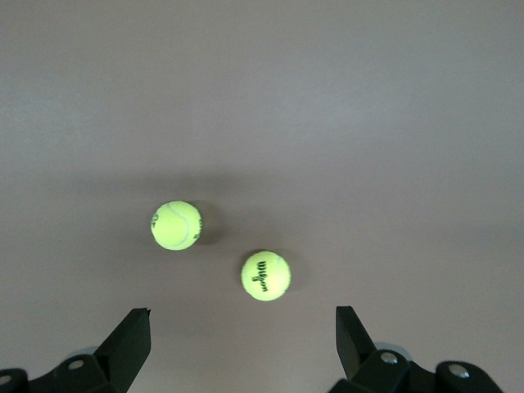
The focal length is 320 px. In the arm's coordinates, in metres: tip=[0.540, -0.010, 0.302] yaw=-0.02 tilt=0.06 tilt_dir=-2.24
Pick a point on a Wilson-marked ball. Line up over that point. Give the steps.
Wilson-marked ball: at (266, 277)
Going straight down, the gripper lands at: (261, 204)
Gap right in the image ≈ 0.007 m
Gap up in the image ≈ -0.089 m
Image right, in the arm's axes = (cos(yaw), sin(yaw)) = (cos(-0.02), sin(-0.02)) = (1.000, -0.020)
Image up, in the arm's axes = (-sin(yaw), cos(yaw)) = (0.020, 1.000)
Move = gap right * image right + gap up * image up = 0.007 * (1.000, -0.020) + (-0.089) * (0.020, 1.000) = (0.005, -0.089) m
Goal = tip + move = (0.540, -0.010) + (0.005, -0.089) = (0.545, -0.099) m
Length of the move = sqrt(0.005^2 + (-0.089)^2) = 0.089 m
Lined up before moving (within 0.02 m)? 0.089 >= 0.02, so no
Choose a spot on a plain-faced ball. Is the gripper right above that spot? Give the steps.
Plain-faced ball: at (176, 225)
Going straight down, the gripper lands at: (261, 204)
Gap right in the image ≈ -0.111 m
Gap up in the image ≈ -0.016 m
Image right, in the arm's axes = (cos(yaw), sin(yaw)) = (cos(-0.02), sin(-0.02)) = (1.000, -0.020)
Image up, in the arm's axes = (-sin(yaw), cos(yaw)) = (0.020, 1.000)
Move = gap right * image right + gap up * image up = -0.111 * (1.000, -0.020) + (-0.016) * (0.020, 1.000) = (-0.111, -0.014) m
Goal = tip + move = (0.540, -0.010) + (-0.111, -0.014) = (0.429, -0.024) m
Length of the move = sqrt((-0.111)^2 + (-0.014)^2) = 0.112 m
Lined up (within 0.02 m)? 0.112 >= 0.02, so no
